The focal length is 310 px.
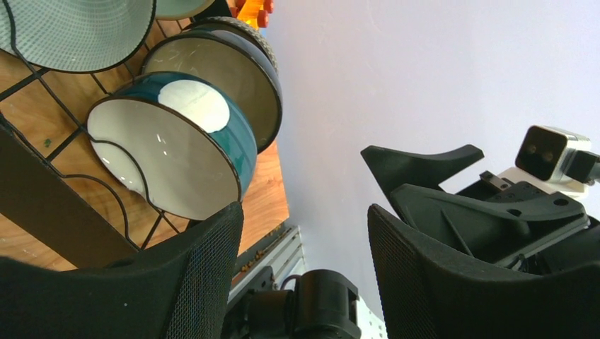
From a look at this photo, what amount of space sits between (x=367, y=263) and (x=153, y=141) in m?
0.572

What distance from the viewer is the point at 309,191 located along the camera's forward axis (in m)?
0.700

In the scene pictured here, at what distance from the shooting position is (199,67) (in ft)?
0.864

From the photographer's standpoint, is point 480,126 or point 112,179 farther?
point 480,126

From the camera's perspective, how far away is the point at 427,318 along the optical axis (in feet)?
0.251

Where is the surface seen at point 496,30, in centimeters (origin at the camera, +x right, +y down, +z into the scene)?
(37.1, -27.7, 58.6)

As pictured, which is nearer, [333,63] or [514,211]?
[514,211]

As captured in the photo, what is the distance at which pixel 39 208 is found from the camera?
0.464ft

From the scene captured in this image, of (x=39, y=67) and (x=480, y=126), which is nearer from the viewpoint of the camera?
(x=39, y=67)

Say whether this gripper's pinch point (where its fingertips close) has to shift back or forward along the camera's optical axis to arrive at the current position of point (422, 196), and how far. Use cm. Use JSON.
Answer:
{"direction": "forward", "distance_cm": 5.1}

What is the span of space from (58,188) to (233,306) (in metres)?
0.289

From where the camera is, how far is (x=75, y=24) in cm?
18.2

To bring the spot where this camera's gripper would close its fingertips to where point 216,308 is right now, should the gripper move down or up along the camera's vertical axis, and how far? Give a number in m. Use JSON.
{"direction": "down", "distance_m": 0.030}

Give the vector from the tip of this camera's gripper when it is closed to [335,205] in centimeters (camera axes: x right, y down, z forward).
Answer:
(6.8, 5.5, 54.2)

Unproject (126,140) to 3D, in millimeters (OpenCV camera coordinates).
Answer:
(-132, -23, 223)

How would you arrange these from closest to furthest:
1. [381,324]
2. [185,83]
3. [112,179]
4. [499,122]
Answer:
[185,83], [112,179], [381,324], [499,122]

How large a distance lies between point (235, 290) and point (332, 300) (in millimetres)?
132

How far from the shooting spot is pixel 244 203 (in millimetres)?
456

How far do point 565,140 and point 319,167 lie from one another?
18.96 inches

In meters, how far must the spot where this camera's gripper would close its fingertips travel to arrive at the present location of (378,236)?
0.039

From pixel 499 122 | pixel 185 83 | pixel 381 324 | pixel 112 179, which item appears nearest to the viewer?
pixel 185 83

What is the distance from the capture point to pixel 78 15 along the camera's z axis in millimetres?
183

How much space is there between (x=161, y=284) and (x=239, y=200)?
0.144 m

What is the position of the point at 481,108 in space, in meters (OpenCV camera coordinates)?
(0.352, -0.129, 0.605)

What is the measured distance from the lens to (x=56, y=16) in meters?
0.178

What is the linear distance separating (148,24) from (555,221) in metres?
0.278

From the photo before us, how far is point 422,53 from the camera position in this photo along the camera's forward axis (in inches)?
24.41
